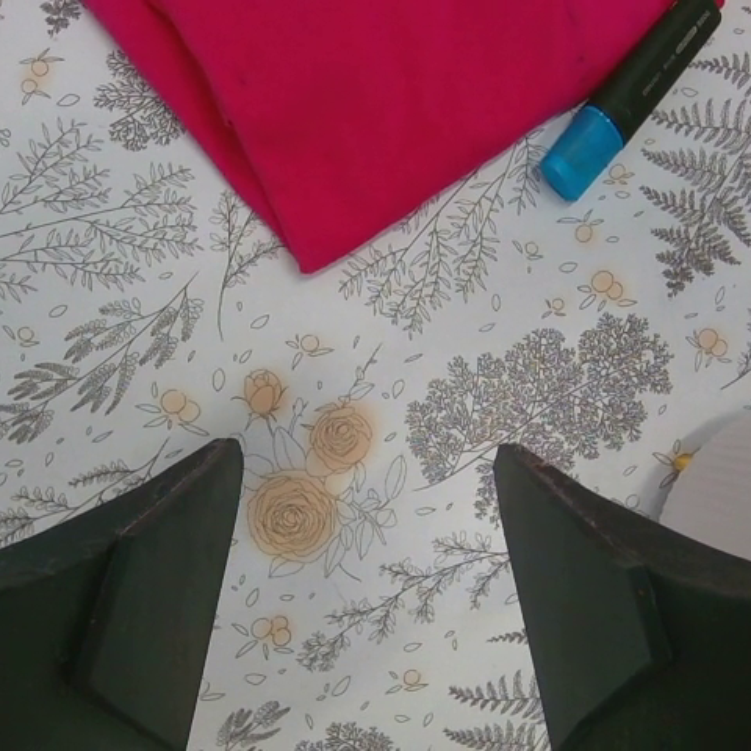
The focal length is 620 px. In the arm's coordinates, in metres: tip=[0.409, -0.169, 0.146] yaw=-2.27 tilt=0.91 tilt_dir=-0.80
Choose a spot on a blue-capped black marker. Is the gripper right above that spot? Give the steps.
Blue-capped black marker: pixel (637, 86)
Going straight down, the gripper lands at: (334, 429)
Error right in the picture: about 0.130 m
Error up in the picture: about 0.150 m
Picture right, in the arm's axes = (cos(yaw), sin(yaw)) = (cos(-2.27), sin(-2.27)) = (-0.644, -0.765)
Picture up, in the arm's axes = (-sin(yaw), cos(yaw)) = (0.765, -0.644)
Move = error right * picture right + error up * picture up = 0.130 * (-0.644, -0.765) + 0.150 * (0.765, -0.644) = (0.031, -0.196) m
New position = tip + move = (0.409, -0.169) + (0.031, -0.196) = (0.440, -0.365) m
Length of the move = sqrt(0.031^2 + (-0.196)^2) = 0.198 m
Lined up (within 0.02 m)? 0.198 >= 0.02, so no
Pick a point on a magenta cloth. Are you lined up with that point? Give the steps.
Magenta cloth: pixel (338, 110)
Going straight down, the gripper lands at: (334, 429)
Error right in the picture: about -0.001 m
Error up in the picture: about 0.130 m
Picture right, in the arm's axes = (cos(yaw), sin(yaw)) = (cos(-2.27), sin(-2.27)) = (-0.644, -0.765)
Picture up, in the arm's axes = (-sin(yaw), cos(yaw)) = (0.765, -0.644)
Move = error right * picture right + error up * picture up = -0.001 * (-0.644, -0.765) + 0.130 * (0.765, -0.644) = (0.100, -0.083) m
New position = tip + move = (0.409, -0.169) + (0.100, -0.083) = (0.509, -0.252) m
Length of the move = sqrt(0.100^2 + (-0.083)^2) = 0.130 m
Lined up (within 0.02 m)? 0.130 >= 0.02, so no
